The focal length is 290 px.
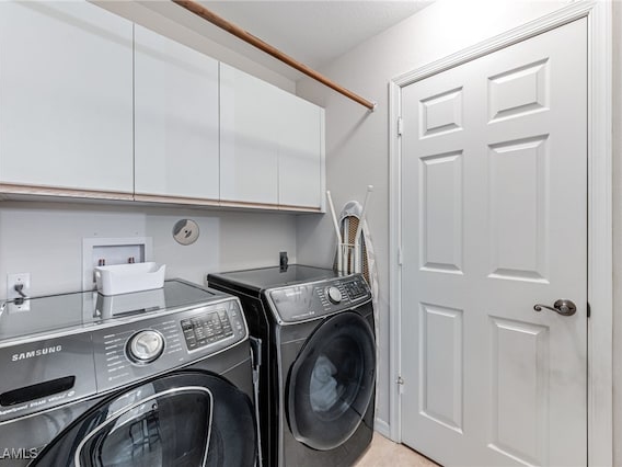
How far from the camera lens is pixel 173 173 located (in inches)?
54.8

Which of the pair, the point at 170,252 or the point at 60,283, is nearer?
the point at 60,283

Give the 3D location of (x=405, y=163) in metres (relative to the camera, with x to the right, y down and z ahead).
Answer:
(0.56, -0.41, 1.71)

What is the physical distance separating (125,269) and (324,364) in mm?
1101

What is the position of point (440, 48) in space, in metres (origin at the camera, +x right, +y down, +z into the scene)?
(0.70, -0.99, 1.56)

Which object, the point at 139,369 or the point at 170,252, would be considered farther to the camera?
the point at 170,252

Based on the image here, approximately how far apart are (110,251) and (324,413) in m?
1.36

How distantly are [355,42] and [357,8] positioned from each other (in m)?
0.30

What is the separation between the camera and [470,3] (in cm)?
145

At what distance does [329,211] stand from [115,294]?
138 cm

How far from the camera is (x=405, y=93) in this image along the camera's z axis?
1.71 m

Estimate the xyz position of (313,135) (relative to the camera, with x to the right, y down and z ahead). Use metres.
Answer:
(0.02, -0.70, 2.06)

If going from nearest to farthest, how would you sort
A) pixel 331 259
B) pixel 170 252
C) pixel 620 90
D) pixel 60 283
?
pixel 620 90, pixel 60 283, pixel 170 252, pixel 331 259

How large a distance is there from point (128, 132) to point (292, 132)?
0.97 metres

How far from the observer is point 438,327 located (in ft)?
5.23

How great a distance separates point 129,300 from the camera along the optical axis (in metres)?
1.19

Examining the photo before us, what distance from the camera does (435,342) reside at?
1606 millimetres

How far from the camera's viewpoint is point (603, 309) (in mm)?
1116

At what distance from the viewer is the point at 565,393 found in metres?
1.21

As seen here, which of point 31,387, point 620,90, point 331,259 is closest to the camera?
point 31,387

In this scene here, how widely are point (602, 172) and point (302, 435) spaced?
1638mm

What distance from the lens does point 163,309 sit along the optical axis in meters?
1.02

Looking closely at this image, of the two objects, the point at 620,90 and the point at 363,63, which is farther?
the point at 363,63
